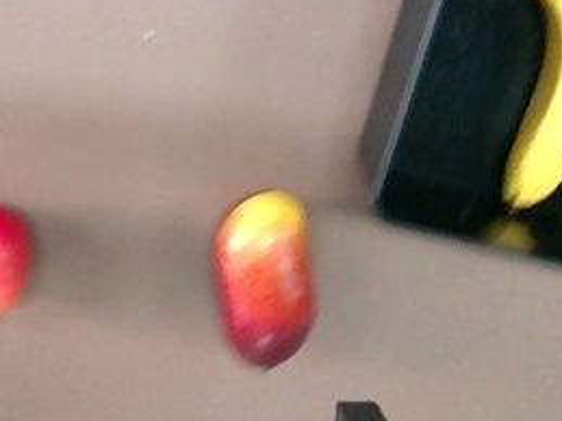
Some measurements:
Give me the depth of the spot at pixel (289, 309).
=> 57.1 cm.
The spot at pixel (461, 278) or the spot at pixel (9, 224), farther from camera?
=> The spot at pixel (461, 278).
is the spot at pixel (161, 224) closer than 40 cm to the camera
True or false?
=> False.
How far from the spot at pixel (380, 231) is the spot at pixel (176, 274)?
=> 14.7 cm.
how far apart the spot at pixel (461, 278) and the spot at pixel (294, 315)
=> 13.4 cm.
Find the depth of the spot at pixel (294, 315).
=> 57.3 cm.
